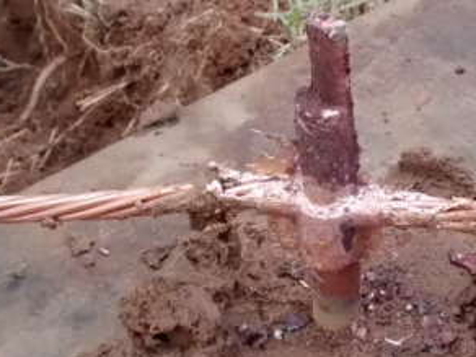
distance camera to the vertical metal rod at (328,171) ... 61.6 centimeters.
